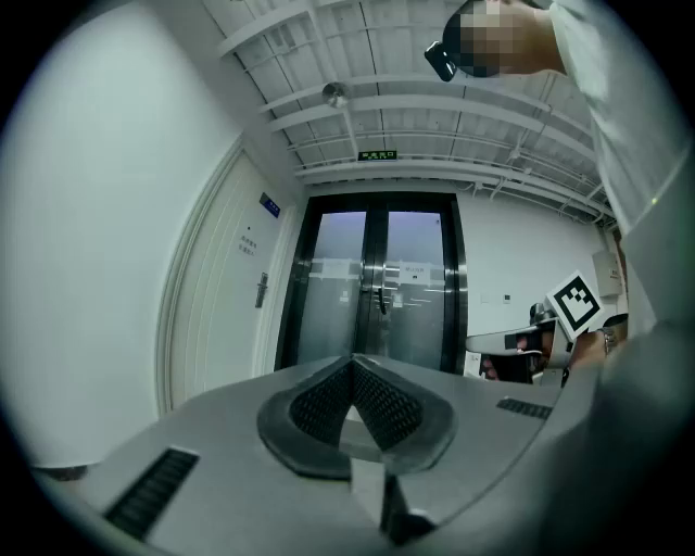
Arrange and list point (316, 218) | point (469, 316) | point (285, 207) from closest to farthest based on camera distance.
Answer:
point (469, 316) < point (285, 207) < point (316, 218)

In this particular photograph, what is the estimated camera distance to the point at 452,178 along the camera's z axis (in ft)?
4.77

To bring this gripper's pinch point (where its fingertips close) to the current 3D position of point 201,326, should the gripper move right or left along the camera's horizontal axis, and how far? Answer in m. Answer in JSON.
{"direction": "left", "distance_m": 1.003}

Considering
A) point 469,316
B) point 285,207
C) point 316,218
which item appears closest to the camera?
point 469,316

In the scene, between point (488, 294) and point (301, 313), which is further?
point (301, 313)

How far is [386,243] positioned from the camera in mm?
1789

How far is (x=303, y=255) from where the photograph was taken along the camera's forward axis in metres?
1.99

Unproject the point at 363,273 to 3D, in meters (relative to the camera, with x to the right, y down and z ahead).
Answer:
(0.161, -0.038, 1.745)

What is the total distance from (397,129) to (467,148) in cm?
73.9

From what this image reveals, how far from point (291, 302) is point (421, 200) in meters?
2.00

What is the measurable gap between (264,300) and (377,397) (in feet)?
5.45

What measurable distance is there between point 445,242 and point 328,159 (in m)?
1.68

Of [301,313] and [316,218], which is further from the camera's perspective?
[316,218]

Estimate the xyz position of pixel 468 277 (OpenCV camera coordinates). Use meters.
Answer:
(1.164, 0.008, 1.381)

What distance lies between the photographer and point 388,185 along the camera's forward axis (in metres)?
1.92

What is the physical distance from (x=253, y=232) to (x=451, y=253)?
1.98 meters

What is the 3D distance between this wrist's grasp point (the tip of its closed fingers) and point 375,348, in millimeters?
1558

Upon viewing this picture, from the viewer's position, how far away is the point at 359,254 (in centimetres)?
183.7

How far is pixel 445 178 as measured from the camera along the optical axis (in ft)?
4.86

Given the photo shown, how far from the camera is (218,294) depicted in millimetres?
1020

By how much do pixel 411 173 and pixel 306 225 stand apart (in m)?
1.40

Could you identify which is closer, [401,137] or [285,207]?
[401,137]

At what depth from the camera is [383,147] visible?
143.7cm

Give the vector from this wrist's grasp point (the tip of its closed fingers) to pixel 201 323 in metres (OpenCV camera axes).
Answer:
(-1.002, 0.262, 0.761)

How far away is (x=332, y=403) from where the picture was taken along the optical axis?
0.260ft

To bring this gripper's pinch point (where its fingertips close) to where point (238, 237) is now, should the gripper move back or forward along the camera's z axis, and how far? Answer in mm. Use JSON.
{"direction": "forward", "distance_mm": 1055}

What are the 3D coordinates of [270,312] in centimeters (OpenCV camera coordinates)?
(-76.6, 35.4, 152.1)
